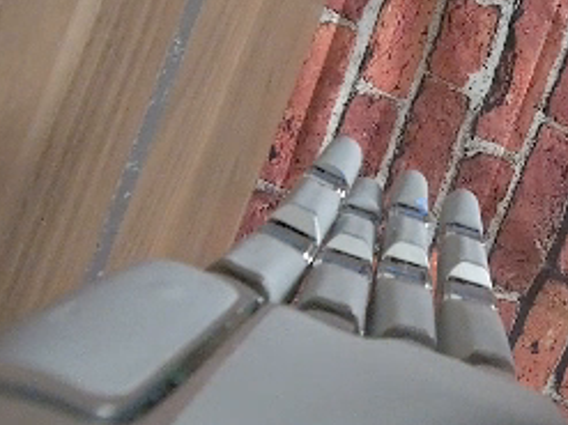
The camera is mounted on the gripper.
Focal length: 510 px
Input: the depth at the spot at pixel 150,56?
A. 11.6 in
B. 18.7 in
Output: A.
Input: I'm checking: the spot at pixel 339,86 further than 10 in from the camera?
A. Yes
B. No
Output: A.
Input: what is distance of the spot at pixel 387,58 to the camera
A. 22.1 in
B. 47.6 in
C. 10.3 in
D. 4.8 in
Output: A.
